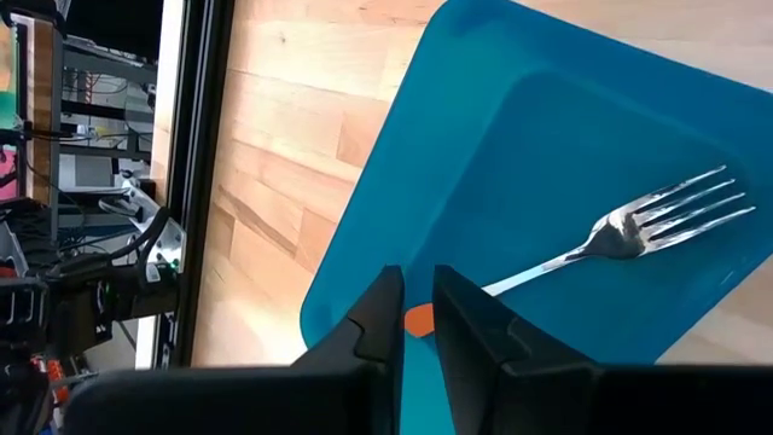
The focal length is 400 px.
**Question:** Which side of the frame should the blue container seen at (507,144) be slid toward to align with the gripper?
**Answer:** Left

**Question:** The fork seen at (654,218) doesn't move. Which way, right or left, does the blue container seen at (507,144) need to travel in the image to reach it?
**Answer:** Right

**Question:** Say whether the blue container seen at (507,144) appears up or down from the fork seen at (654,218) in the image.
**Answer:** Up

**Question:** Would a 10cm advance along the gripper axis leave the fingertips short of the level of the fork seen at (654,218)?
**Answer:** No

